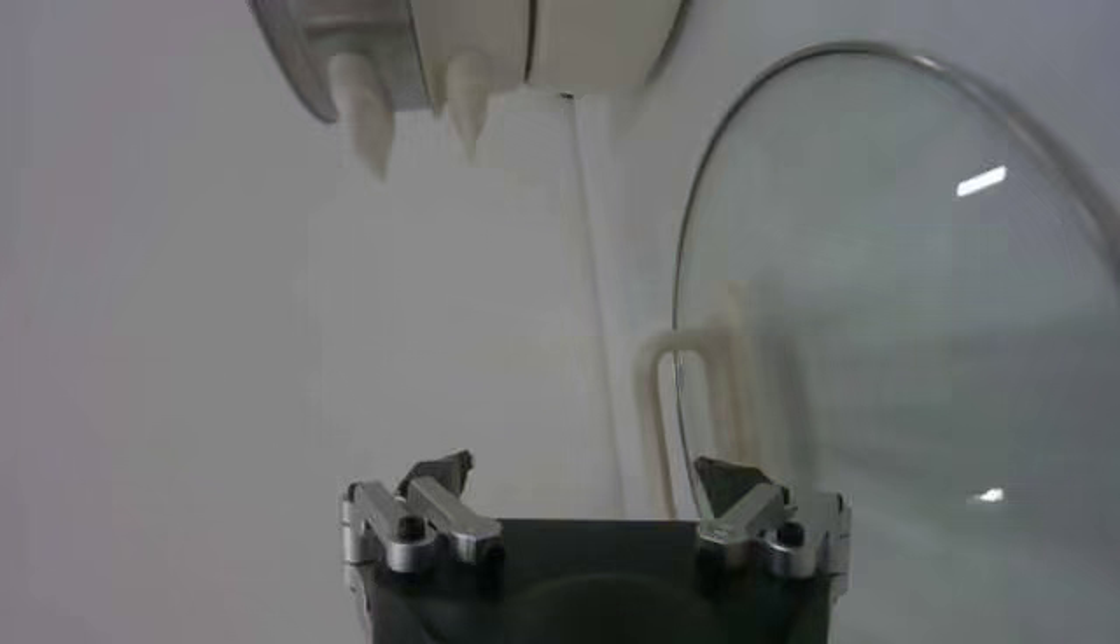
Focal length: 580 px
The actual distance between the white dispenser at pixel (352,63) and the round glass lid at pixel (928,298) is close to 26.9 cm.
